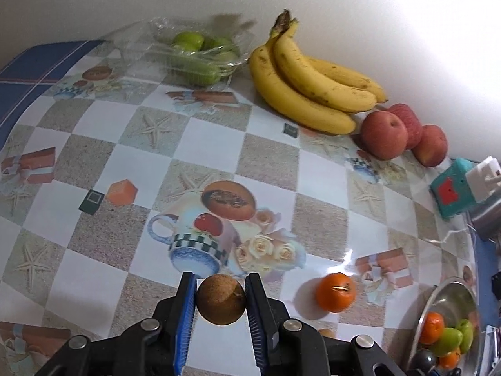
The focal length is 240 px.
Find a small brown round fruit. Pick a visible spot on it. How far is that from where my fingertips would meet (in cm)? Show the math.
Where the fingertips would meet: at (217, 278), depth ≈ 13.1 cm
Small brown round fruit: at (220, 300), depth ≈ 10.7 cm
Ahead = object depth − fingertip depth = 10.7 − 13.1 = -2.4 cm
Right of the fingertips ≈ 0.2 cm
Down from the fingertips ≈ 0.5 cm
Straight-line distance = √(ahead² + right² + down²) = √((-2.4)² + 0.2² + 0.5²) = 2.5 cm
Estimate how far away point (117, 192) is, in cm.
21.6
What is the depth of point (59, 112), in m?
0.243
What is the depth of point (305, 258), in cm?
21.3
